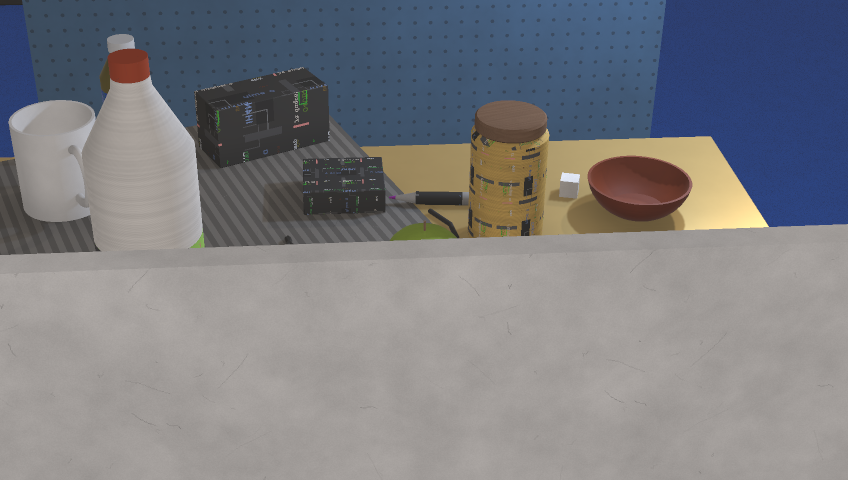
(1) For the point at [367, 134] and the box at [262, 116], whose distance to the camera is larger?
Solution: The farther one is the point at [367, 134].
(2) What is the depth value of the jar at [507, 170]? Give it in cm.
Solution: The jar at [507, 170] sits about 124 cm away.
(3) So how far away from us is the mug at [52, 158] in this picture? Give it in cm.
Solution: Around 130 cm.
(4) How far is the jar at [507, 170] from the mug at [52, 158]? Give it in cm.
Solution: Approximately 48 cm.
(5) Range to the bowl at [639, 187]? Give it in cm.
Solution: 141 cm or so.
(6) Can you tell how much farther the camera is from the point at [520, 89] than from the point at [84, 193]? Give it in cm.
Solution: 46 cm, approximately.
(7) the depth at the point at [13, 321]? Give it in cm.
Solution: Maybe 70 cm.
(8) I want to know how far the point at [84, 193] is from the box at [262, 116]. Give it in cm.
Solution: About 23 cm apart.
